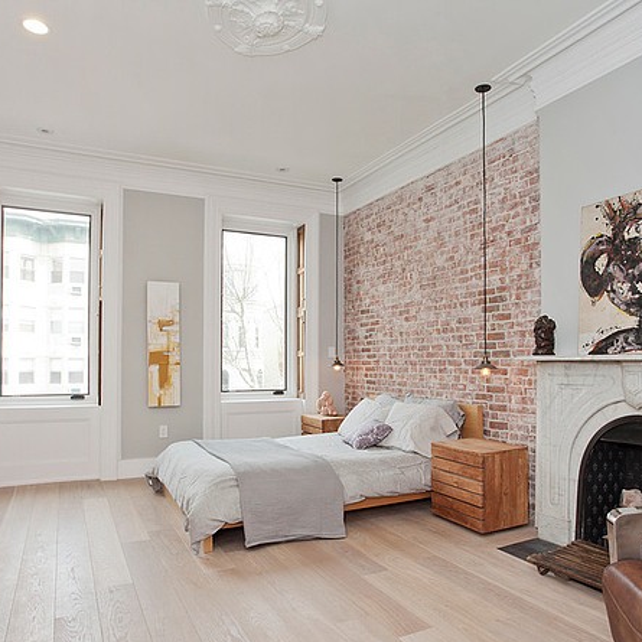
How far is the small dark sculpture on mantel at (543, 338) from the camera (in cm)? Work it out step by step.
Edges: (545, 314), (543, 356)
Actual size ~ 27.1 cm
Size in the image = sqrt((545 - 543)**2 + (356 - 314)**2) = 42 px
Focal length ~ 570 px
Depth = focal length * actual size / size in the image = 570 * 27.1 / 42 = 367.8 cm
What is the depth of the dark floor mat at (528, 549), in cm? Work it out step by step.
Edges: (498, 548), (558, 545)
Actual size ~ 38.6 cm
Size in the image = sqrt((558 - 498)**2 + (548 - 545)**2) = 60 px
Depth = focal length * actual size / size in the image = 570 * 38.6 / 60 = 366.7 cm
